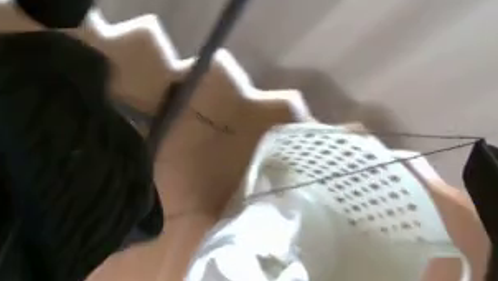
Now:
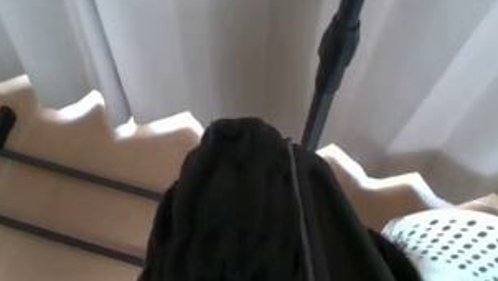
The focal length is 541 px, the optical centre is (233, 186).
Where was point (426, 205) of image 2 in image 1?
[301, 121]
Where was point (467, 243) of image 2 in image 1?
[331, 160]
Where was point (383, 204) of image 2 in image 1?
[261, 114]
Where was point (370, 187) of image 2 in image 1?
[252, 97]
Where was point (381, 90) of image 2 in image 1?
[284, 0]
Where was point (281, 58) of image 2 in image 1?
out of view
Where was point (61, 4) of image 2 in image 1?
out of view
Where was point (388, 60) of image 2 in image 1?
out of view
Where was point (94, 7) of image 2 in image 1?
out of view
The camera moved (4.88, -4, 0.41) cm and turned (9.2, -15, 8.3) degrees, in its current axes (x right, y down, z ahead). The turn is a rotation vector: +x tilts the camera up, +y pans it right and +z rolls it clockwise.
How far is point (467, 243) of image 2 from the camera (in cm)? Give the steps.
Match in image 1: (331, 160)
Lens distortion: small
With the camera's turn undone = (331, 160) rotated by (-9.2, 15, -8.3) degrees = (490, 223)
Parallax in x = 490 - 467 = 23 px
Pixels from centre = 490 - 233 = 257 px
Depth = (focal length · move right - pixels from centre · move ahead) / parallax = (541 · 4.88 - 257 · 0.41) / 23 = (2640.08 - 105.37) / 23 = 2534.71 / 23 = 110.2 cm
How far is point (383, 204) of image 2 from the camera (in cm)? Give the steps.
Match in image 1: (261, 114)
Lens distortion: small
With the camera's turn undone = (261, 114) rotated by (-9.2, 15, -8.3) degrees = (402, 186)
Parallax in x = 402 - 383 = 19 px
Pixels from centre = 402 - 233 = 169 px
Depth = (focal length · move right - pixels from centre · move ahead) / parallax = (541 · 4.88 - 169 · 0.41) / 19 = (2640.08 - 69.29) / 19 = 2570.79 / 19 = 135.3 cm
